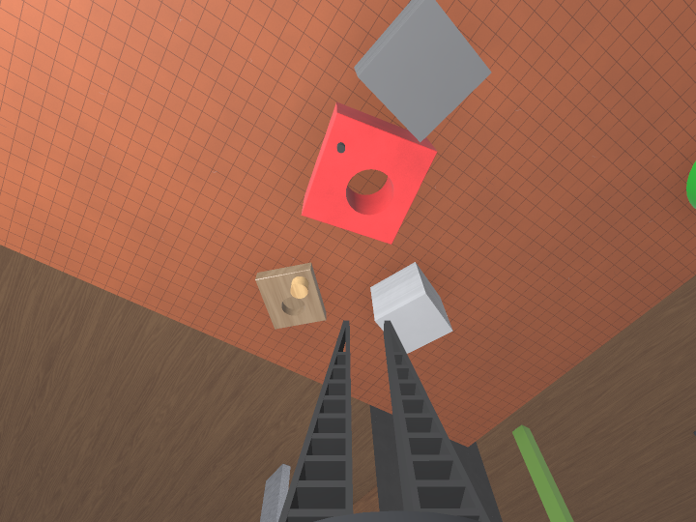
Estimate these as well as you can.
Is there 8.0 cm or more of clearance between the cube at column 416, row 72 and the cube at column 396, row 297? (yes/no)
Yes.
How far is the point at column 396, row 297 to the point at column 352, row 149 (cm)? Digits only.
14.6
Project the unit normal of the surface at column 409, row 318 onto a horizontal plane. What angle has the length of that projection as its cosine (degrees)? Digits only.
90
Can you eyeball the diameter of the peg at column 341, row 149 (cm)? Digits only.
0.6
